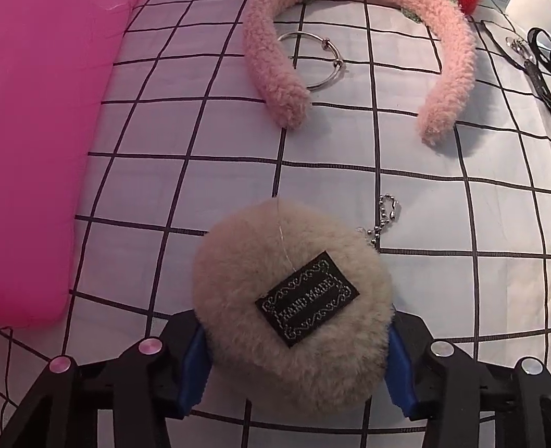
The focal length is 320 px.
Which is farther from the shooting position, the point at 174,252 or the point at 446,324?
the point at 174,252

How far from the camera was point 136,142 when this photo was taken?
16.2 centimetres

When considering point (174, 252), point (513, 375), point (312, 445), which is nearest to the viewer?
point (513, 375)

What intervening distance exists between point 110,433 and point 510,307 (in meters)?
0.193

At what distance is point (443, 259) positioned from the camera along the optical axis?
0.128 meters

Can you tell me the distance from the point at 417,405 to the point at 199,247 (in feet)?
0.260

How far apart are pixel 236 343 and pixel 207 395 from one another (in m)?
0.048

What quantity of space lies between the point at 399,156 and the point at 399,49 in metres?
0.088

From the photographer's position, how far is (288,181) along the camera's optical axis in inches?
5.77

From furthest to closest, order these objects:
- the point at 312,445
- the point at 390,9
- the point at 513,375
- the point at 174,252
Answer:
the point at 390,9, the point at 174,252, the point at 312,445, the point at 513,375

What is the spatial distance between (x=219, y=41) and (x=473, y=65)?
16.1 cm

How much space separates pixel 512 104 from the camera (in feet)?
0.512

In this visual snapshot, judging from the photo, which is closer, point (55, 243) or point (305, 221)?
point (305, 221)

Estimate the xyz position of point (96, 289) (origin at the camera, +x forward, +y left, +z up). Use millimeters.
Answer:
(134, 86, -32)

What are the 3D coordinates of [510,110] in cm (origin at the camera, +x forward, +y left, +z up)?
(15.4, -14.9, 7.1)

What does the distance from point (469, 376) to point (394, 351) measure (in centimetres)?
2.4

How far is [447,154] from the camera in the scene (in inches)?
5.75

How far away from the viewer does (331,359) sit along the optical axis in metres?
0.083

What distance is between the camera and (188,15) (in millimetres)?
204

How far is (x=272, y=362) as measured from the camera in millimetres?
85

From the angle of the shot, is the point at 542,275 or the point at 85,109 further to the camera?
the point at 85,109

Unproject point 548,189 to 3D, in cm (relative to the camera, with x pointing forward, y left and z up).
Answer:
(13.3, -15.5, 1.7)

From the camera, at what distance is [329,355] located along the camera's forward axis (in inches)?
3.29
